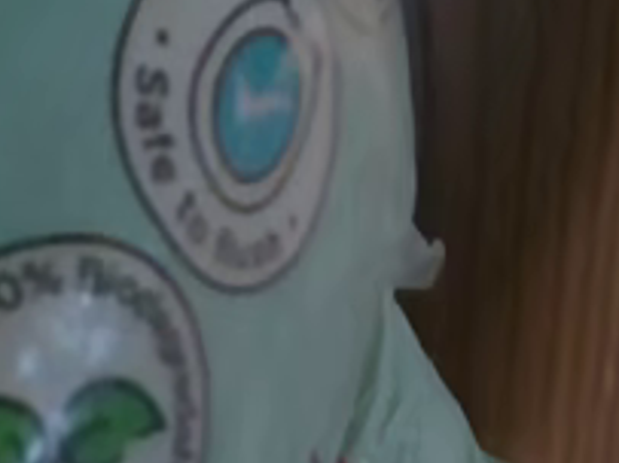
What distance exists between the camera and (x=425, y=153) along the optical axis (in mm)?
112

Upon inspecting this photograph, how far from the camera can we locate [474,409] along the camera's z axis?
0.439ft

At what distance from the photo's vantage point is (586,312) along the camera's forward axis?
0.141m

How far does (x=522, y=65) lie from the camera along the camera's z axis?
0.117 m

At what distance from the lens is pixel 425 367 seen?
0.393 feet

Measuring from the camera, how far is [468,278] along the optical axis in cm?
12.4

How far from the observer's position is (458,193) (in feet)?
0.388

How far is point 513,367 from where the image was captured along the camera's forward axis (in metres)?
0.136

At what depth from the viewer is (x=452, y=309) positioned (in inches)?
4.90
